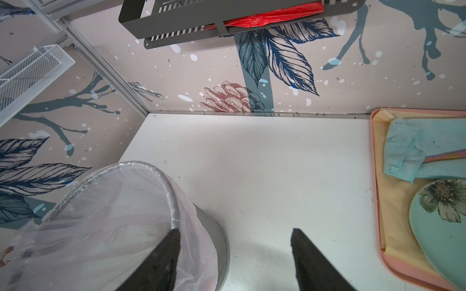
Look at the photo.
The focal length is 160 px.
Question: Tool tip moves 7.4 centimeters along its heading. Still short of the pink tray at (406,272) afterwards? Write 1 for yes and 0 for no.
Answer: 1

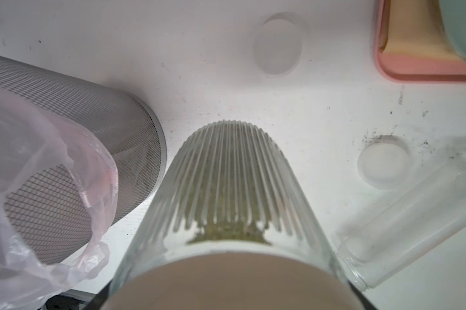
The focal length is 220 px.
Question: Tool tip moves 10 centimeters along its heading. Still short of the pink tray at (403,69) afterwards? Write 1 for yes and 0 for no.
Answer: 1

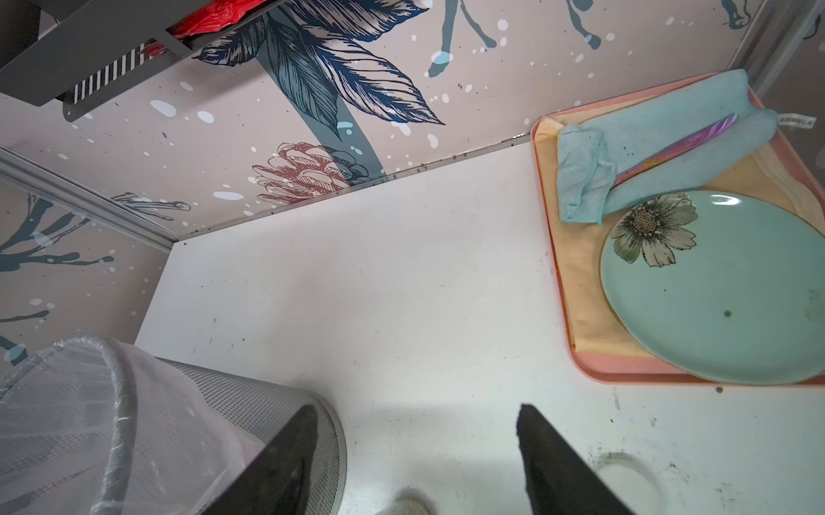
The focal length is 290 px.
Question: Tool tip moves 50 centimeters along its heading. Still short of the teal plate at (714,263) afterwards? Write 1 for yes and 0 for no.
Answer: 0

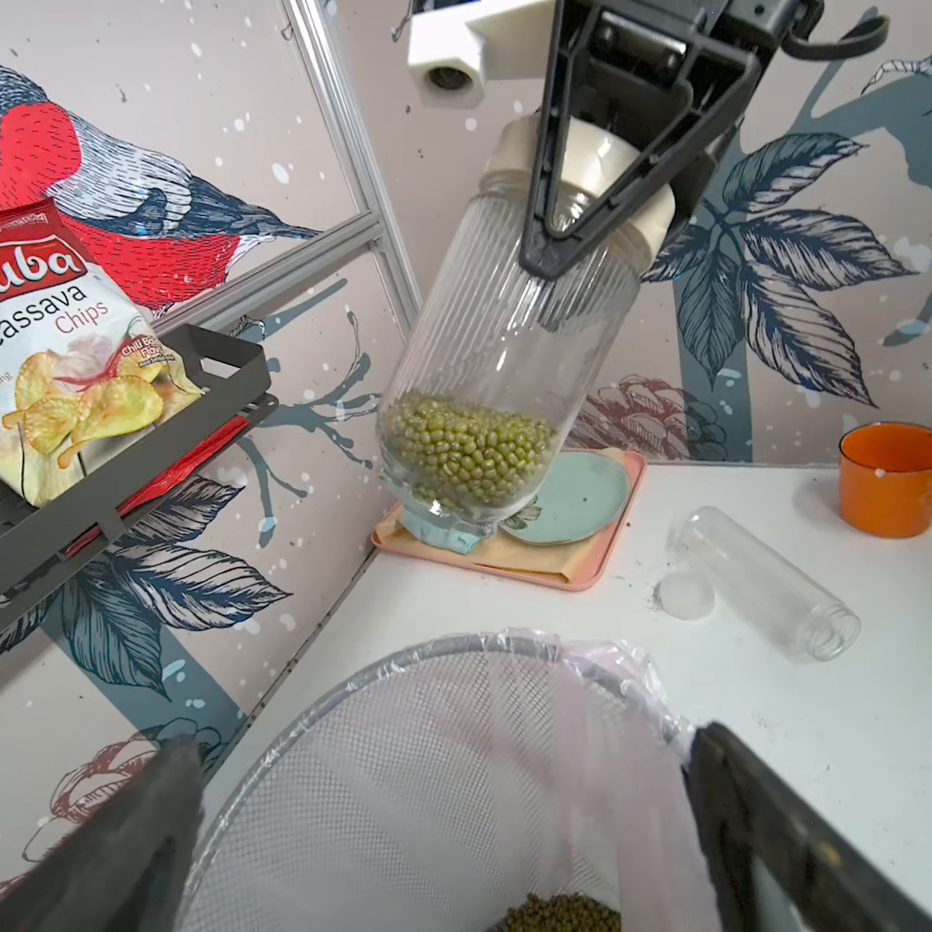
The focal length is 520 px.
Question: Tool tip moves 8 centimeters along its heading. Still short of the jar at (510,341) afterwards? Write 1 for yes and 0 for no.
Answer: 1

